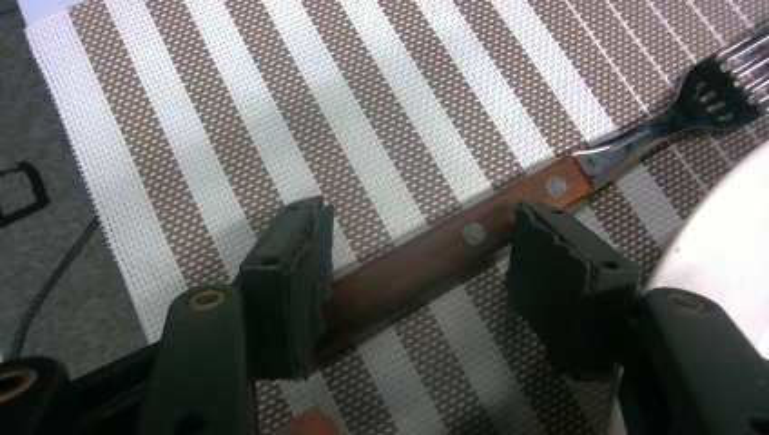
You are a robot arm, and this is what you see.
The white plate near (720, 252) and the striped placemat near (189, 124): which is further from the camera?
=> the striped placemat
